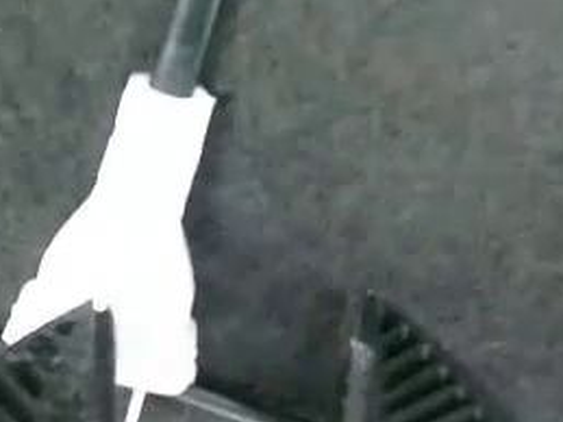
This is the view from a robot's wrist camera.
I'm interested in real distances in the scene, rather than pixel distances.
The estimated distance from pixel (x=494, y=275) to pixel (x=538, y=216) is 1 cm.
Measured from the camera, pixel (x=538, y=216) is 13 cm away.
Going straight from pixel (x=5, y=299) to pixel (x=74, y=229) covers 2 cm.
